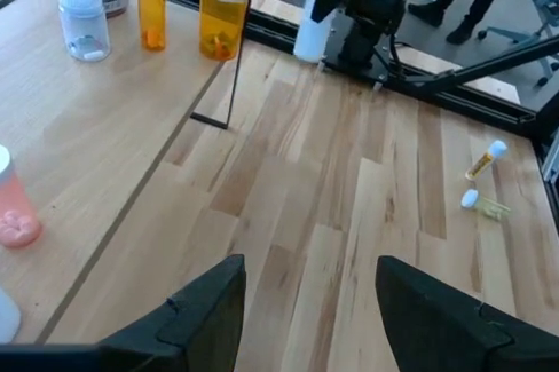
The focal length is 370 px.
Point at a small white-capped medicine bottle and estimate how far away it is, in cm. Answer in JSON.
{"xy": [84, 23], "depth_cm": 29.6}
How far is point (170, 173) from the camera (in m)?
0.45
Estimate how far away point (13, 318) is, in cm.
17.9
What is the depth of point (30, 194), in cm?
23.2
